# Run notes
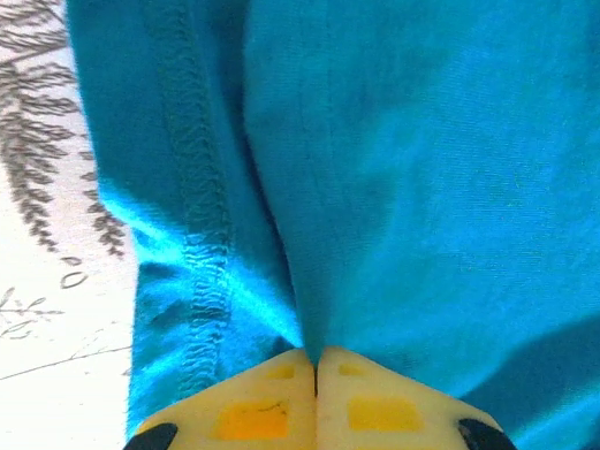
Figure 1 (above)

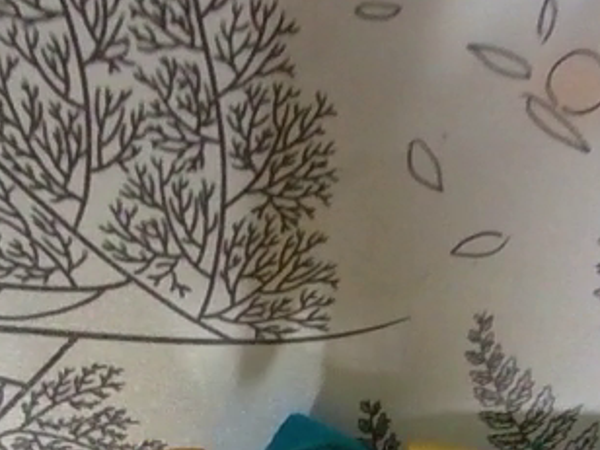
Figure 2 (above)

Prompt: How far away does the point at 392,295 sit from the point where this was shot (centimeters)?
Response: Roughly 9.2 centimetres.

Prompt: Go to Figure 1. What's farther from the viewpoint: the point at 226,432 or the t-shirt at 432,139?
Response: The farther one is the t-shirt at 432,139.

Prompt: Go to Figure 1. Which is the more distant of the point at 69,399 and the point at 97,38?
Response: The point at 69,399, it's more distant.

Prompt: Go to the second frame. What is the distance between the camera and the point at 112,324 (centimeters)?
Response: About 9.1 centimetres.

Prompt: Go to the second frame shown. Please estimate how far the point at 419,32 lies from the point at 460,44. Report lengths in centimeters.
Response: It comes to 0.5 centimetres.

